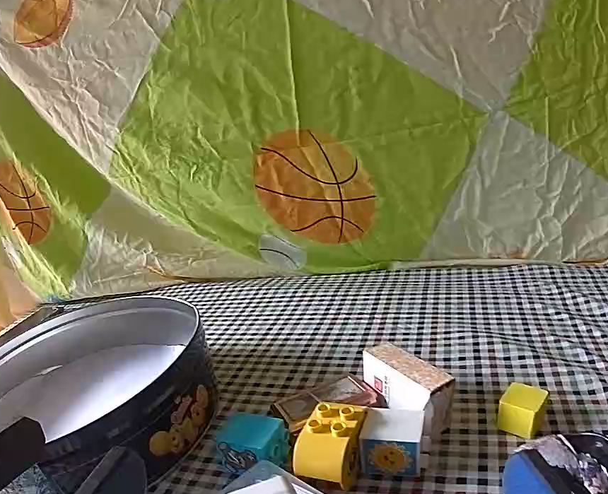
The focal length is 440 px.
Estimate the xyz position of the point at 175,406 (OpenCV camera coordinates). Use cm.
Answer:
(-9.3, 11.0, 28.6)

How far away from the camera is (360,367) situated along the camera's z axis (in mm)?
377

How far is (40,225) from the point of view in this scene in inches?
25.96

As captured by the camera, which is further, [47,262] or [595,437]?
[47,262]

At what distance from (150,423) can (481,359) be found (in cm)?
28.0

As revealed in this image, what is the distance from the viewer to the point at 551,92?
46.5 cm

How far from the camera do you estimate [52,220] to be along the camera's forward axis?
2.159 ft

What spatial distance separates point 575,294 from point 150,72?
2.020 ft

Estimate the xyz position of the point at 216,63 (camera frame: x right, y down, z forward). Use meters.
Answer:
(-0.115, -0.246, 0.534)

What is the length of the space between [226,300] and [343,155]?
9.81 inches

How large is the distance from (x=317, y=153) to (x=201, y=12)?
0.842 feet

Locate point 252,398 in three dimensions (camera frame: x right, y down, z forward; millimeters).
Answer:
(-45, 128, 354)

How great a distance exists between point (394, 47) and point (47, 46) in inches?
20.75

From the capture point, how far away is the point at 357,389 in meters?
0.316

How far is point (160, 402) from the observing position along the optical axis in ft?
0.893

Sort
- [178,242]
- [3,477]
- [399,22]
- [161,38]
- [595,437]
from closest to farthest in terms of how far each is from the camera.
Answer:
[3,477]
[595,437]
[399,22]
[161,38]
[178,242]

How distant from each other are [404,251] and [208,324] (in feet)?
0.898

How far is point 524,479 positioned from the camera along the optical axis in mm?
84

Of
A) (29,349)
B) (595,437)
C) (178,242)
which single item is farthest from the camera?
(178,242)

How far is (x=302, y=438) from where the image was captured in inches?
9.56

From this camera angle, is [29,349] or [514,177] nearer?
[29,349]

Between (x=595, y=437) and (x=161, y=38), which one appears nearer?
(x=595, y=437)

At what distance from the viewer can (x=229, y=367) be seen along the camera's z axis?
1.348ft
